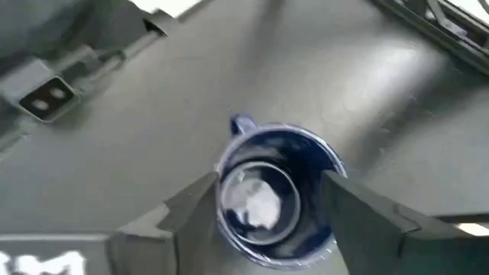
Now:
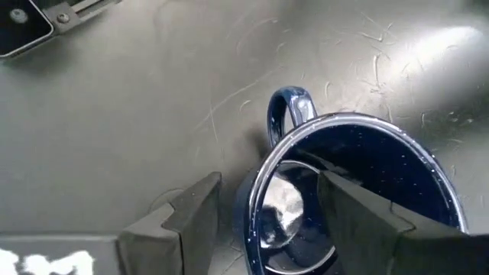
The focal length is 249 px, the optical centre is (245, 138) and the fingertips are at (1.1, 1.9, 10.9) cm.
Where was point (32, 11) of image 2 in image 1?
[65, 89]
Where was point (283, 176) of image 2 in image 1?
[257, 177]
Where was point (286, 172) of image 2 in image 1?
[258, 173]
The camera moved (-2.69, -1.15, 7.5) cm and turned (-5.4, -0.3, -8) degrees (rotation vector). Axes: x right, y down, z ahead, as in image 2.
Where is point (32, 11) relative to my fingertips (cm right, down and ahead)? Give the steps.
In image 1: (65, 89)
Lens distortion: small
Without the rotation = (65, 89) rotated by (5.4, 0.3, 8) degrees = (72, 39)
Disparity in x = 72 - 32 = 40 px
Pixels from centre = 72 - 245 = -173 px
Depth = (focal length · move right - pixels from centre · move ahead) / disparity = (249 · (-2.69) - (-173) · 7.5) / 40 = (-669.81 - (-1297.5)) / 40 = 627.69 / 40 = 15.7 cm
Right of the camera ≈ -13.6 cm
Down from the camera ≈ -8.0 cm
From the fingertips = (right, down, depth) - fingertips = (-13.6, -8.0, 15.7) - (1.1, 1.9, 10.9) = (-14.7, -9.9, 4.8) cm
Between the fingers? no
